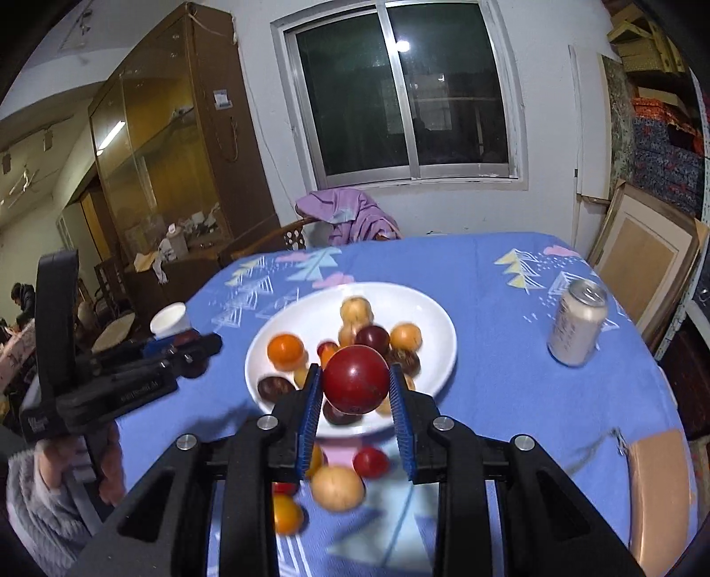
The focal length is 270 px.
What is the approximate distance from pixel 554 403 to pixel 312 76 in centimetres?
171.7

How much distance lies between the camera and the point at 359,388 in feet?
0.369

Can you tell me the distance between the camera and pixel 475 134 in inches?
43.94

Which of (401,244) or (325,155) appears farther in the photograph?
(325,155)

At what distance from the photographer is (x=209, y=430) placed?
0.277 meters

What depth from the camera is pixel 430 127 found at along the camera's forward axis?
1158 mm

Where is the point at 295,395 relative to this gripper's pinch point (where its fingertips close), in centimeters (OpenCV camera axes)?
(-2.3, -0.3, -3.6)

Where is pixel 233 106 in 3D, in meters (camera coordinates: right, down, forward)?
(-0.626, -0.996, 1.020)

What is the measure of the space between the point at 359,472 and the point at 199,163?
1.393 metres

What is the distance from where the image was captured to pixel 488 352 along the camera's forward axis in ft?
1.005

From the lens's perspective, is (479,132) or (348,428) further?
(479,132)

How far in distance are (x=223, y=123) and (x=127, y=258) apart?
1.287m

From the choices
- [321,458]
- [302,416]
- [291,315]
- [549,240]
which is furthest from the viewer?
[549,240]

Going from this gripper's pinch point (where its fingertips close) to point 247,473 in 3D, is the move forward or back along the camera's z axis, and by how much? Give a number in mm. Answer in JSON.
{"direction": "back", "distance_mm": 76}

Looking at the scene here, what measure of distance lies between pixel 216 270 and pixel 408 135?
1.149 metres

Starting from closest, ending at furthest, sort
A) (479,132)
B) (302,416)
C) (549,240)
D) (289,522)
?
(302,416), (289,522), (549,240), (479,132)

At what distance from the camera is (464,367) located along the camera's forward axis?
0.973ft

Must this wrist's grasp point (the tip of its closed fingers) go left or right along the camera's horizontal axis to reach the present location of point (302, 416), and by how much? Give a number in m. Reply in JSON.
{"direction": "left", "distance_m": 0.018}

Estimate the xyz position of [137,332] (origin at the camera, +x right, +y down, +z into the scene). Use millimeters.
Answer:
(-1494, 201, 1412)

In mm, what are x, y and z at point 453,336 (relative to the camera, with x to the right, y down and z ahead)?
(110, 38, 294)

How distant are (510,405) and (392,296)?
0.225 meters

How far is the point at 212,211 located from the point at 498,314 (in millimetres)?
1561

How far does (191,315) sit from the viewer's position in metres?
0.523

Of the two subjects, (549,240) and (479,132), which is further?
(479,132)

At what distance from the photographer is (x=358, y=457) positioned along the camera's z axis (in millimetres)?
208

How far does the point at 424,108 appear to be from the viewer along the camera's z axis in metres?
1.107

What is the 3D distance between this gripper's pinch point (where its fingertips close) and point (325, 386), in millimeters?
19
